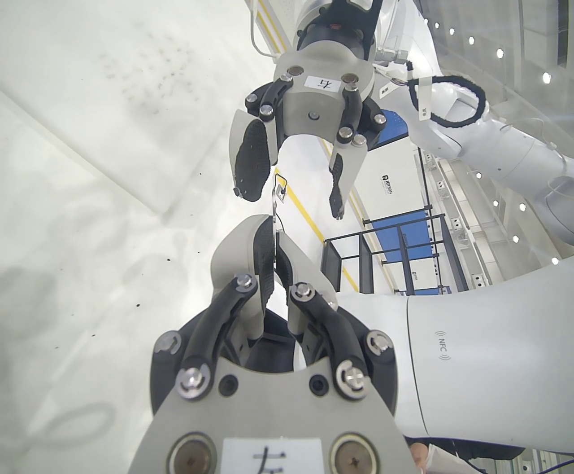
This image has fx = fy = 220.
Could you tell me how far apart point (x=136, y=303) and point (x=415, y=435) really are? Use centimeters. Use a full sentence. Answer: Taking depth into account, point (x=136, y=303) and point (x=415, y=435) are 42.2 cm apart.
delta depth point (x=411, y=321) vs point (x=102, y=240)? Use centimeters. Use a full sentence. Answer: Relative to point (x=102, y=240), point (x=411, y=321) is further back by 17.7 cm.
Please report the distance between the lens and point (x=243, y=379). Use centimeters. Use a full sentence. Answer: The image puts point (x=243, y=379) at a depth of 6.2 cm.
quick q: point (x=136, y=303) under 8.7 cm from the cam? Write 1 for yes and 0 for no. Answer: 0
